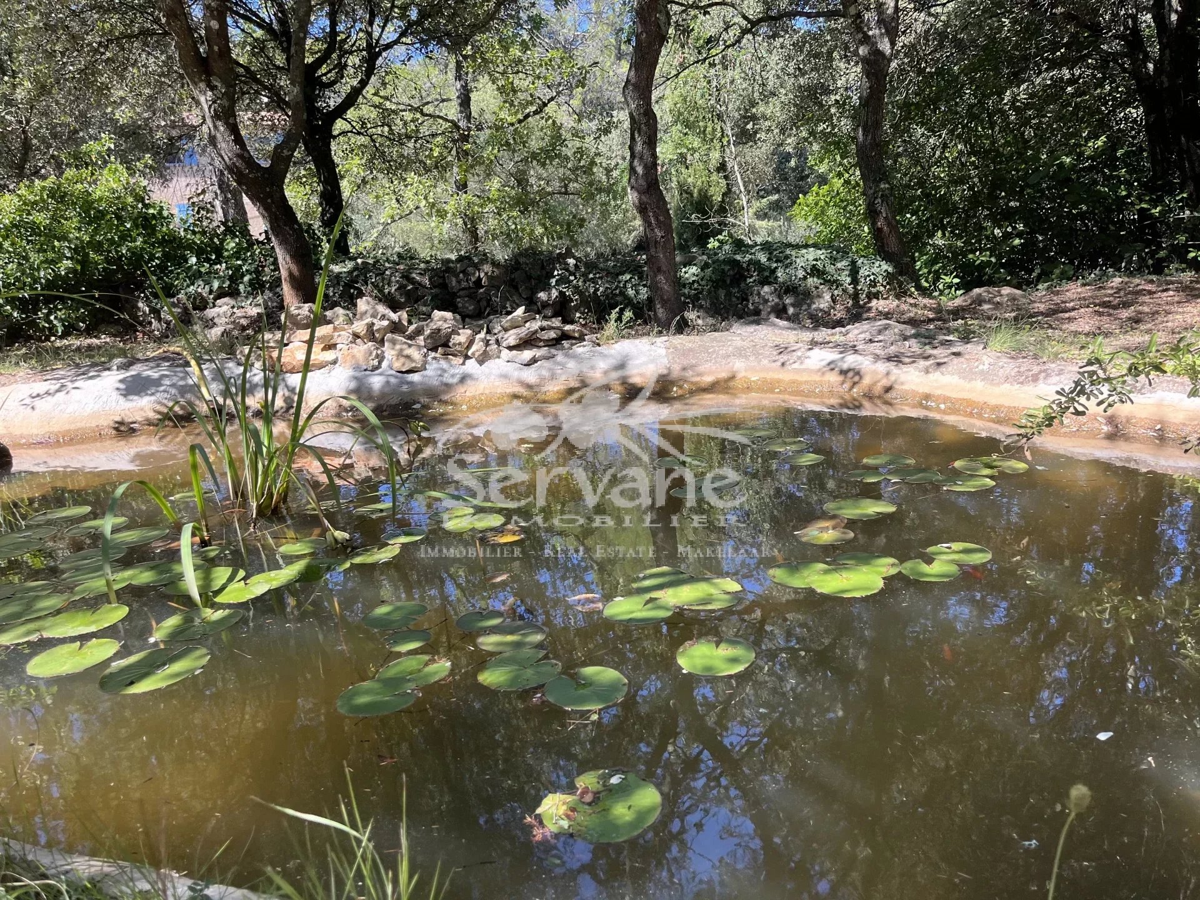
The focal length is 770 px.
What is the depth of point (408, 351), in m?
6.098
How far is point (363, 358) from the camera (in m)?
6.098
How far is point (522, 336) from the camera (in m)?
6.629
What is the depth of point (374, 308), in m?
6.980
